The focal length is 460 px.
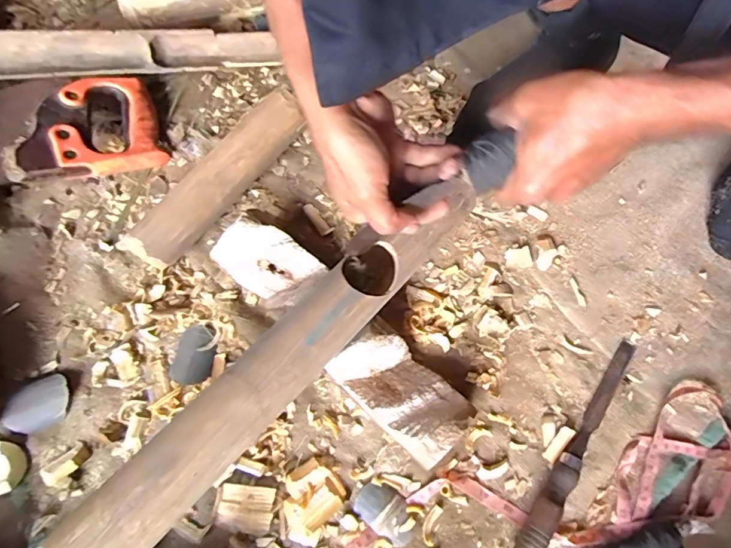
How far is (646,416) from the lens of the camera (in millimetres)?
434

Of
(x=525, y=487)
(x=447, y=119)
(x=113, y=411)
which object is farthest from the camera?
(x=447, y=119)

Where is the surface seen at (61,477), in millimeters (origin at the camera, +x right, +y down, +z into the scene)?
(-275, 186, 450)

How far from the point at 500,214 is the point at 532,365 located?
0.170m

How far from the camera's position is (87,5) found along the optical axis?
64.9cm

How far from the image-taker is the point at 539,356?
461 mm

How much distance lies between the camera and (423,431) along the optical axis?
0.402m

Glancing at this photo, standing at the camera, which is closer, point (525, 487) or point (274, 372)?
point (274, 372)

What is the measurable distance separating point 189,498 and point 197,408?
0.063 m

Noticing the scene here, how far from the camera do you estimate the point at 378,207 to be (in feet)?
1.140

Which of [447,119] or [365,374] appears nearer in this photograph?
[365,374]

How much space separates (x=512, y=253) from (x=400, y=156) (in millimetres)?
184

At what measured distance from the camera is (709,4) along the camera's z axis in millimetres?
299

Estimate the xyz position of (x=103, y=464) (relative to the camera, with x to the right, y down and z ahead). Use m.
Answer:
(-0.245, 0.180, 0.463)

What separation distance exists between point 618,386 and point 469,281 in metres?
0.185

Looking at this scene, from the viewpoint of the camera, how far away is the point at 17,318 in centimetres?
50.2

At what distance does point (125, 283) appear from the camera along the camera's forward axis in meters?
0.519

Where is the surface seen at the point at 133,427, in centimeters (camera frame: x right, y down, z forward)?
(-21.8, 14.7, 46.4)

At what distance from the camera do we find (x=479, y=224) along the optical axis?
50.9 cm

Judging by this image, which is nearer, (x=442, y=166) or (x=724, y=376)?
(x=442, y=166)

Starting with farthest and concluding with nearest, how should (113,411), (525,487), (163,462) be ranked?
(113,411) → (525,487) → (163,462)

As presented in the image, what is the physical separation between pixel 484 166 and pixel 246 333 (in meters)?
0.292

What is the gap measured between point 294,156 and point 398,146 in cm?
19.7
